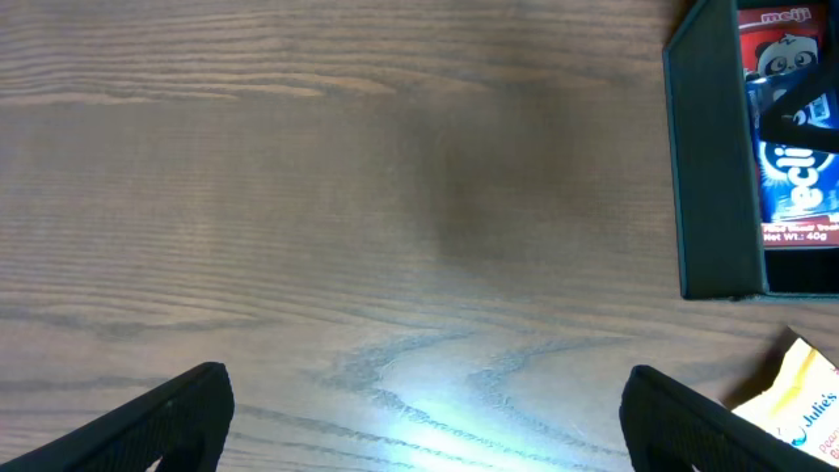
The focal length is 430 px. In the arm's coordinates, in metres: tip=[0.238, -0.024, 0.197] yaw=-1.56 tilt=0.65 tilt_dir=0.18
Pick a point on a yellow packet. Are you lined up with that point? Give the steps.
Yellow packet: pixel (793, 411)
Going straight down, the gripper lands at: (459, 338)
Error right in the image ≈ 0.197 m
Error up in the image ≈ -0.039 m
Image right, in the arm's axes = (cos(yaw), sin(yaw)) = (cos(-1.56), sin(-1.56)) = (0.011, -1.000)
Image up, in the arm's axes = (-sin(yaw), cos(yaw)) = (1.000, 0.011)
Move = error right * image right + error up * image up = 0.197 * (0.011, -1.000) + (-0.039) * (1.000, 0.011) = (-0.037, -0.197) m
Target = tip + move = (0.238, -0.024) + (-0.037, -0.197) = (0.201, -0.221) m
Distance to move = sqrt((-0.037)^2 + (-0.197)^2) = 0.200 m
Lined up (within 0.02 m)? 0.200 >= 0.02, so no
